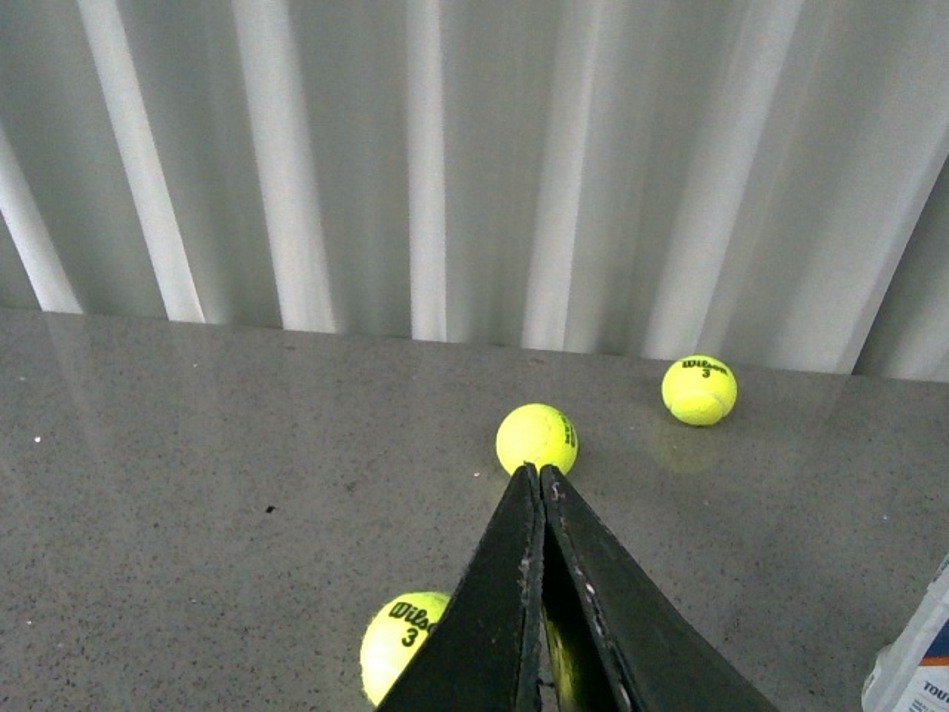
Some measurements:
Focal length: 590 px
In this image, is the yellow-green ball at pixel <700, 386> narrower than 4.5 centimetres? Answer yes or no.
no
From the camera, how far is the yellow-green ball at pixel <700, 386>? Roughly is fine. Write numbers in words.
fifty-five centimetres
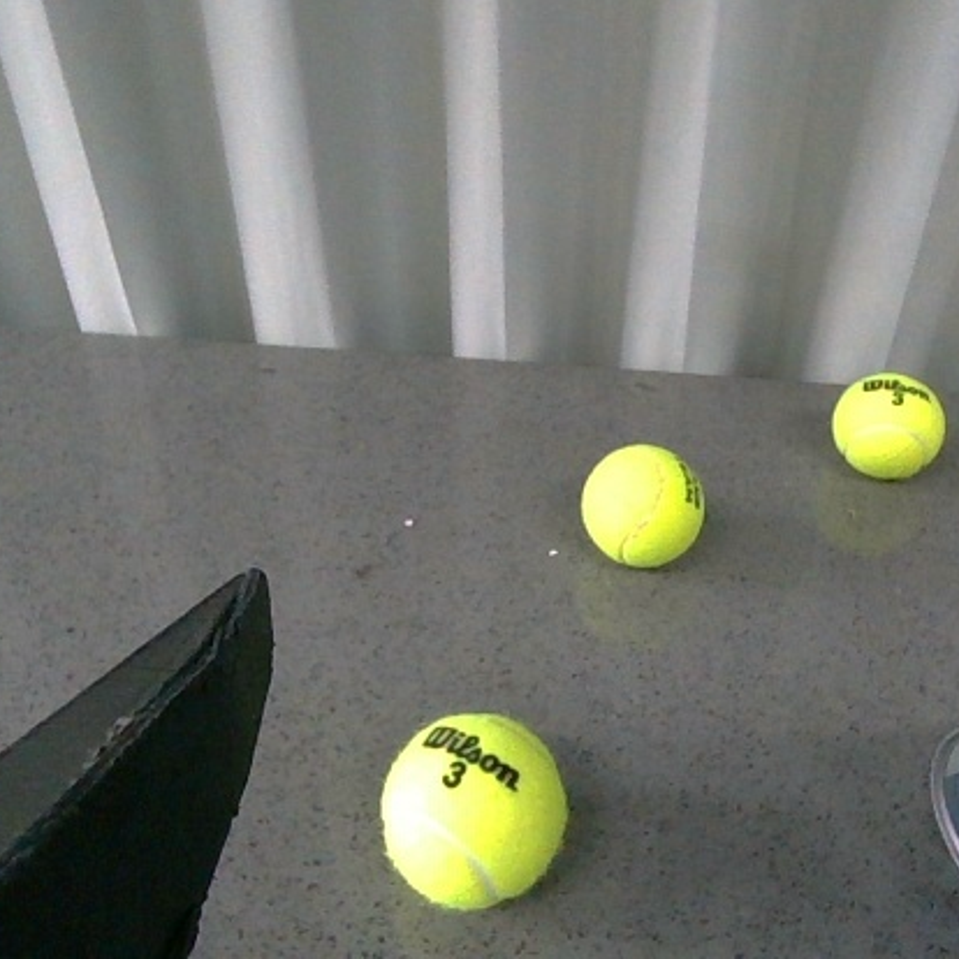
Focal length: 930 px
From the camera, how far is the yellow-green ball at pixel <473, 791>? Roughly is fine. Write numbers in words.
thirty-two centimetres
